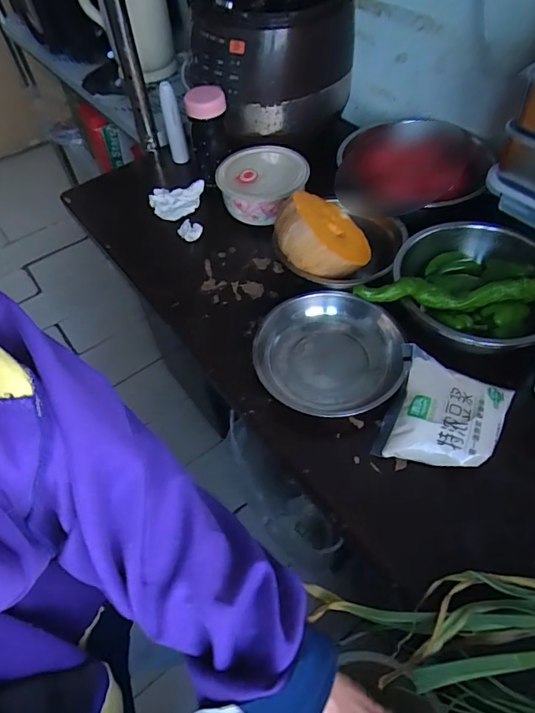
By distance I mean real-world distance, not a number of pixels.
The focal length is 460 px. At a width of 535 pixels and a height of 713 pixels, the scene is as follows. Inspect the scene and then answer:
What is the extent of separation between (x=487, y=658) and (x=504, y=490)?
176 millimetres

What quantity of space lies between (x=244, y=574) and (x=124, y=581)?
0.08 m

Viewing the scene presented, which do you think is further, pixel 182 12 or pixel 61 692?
pixel 182 12

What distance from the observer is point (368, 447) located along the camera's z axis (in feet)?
1.75

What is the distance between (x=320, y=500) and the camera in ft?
1.70

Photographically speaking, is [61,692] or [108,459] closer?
[108,459]

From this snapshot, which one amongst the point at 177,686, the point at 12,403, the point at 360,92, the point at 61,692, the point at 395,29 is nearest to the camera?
the point at 12,403

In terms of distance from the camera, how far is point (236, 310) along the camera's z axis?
68.1cm

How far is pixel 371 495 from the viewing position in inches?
20.07

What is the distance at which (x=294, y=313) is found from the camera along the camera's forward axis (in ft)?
2.09

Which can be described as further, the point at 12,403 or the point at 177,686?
the point at 177,686

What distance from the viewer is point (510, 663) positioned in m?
0.38

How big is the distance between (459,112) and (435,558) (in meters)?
0.77

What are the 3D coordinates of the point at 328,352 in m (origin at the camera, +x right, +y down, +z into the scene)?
(0.085, -0.006, 0.632)

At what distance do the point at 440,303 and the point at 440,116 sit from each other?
49.1cm

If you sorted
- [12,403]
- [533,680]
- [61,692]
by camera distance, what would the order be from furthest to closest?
[533,680] → [61,692] → [12,403]

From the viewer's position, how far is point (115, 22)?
74.9cm

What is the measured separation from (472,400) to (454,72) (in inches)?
24.32

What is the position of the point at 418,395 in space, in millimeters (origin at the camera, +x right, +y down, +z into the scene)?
(172, 44, 519)

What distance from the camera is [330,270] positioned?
63.2cm

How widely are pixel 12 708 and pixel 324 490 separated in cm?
32.8

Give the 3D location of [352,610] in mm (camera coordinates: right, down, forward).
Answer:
(81, 244, 438)

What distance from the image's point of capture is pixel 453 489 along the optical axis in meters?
0.50
